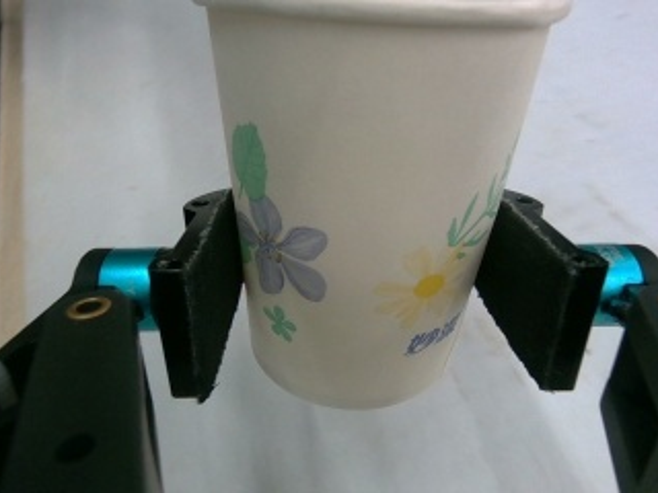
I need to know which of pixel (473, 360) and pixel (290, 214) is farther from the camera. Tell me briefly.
Pixel (473, 360), it's more distant.

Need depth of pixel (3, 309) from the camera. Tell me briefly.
16.1 cm.

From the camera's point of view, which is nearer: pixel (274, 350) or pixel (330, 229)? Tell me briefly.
I'd say pixel (330, 229).

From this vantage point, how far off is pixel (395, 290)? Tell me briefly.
Looks like 8.1 cm.

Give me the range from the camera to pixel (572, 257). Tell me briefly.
Looks like 7.1 cm.

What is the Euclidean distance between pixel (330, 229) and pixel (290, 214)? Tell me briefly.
That's roughly 0.7 cm.

